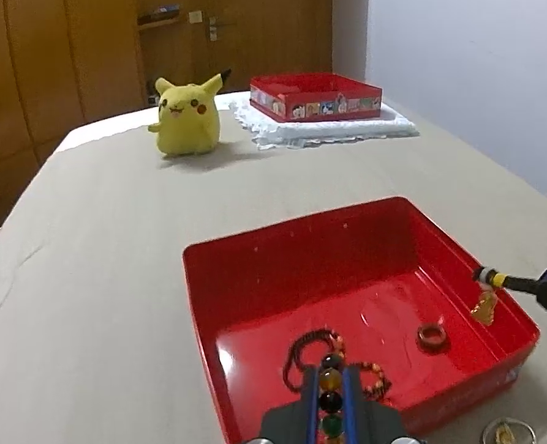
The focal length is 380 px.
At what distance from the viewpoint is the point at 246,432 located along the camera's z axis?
10.30 inches

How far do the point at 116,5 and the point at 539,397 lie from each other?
88.33 inches

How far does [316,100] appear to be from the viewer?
76.2 centimetres

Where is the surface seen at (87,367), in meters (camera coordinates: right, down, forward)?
(-0.192, 0.136, 0.324)

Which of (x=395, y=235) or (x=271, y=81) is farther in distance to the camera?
(x=271, y=81)

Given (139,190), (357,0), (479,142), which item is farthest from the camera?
(357,0)

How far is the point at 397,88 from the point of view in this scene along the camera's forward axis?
75.99 inches

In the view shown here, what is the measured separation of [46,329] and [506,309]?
48.4 centimetres

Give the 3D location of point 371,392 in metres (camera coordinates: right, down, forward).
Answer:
(0.079, 0.141, 0.280)

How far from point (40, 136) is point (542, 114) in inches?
96.56

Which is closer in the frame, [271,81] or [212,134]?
[212,134]

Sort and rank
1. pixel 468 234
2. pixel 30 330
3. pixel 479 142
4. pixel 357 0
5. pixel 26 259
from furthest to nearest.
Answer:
1. pixel 357 0
2. pixel 479 142
3. pixel 26 259
4. pixel 468 234
5. pixel 30 330

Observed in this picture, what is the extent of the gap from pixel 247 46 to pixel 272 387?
106.00 inches

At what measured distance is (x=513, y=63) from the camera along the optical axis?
107.2 centimetres

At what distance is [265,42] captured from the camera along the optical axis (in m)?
2.58

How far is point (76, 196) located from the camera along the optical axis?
645 mm

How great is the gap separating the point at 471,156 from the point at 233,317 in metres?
0.59

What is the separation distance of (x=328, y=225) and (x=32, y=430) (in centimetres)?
37.5

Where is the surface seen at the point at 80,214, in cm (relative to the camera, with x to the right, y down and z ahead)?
(-33.2, -2.3, 58.5)

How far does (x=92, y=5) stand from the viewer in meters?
1.61

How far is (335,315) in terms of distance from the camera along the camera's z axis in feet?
1.17

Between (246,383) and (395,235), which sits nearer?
(246,383)

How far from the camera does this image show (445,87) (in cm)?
152.0
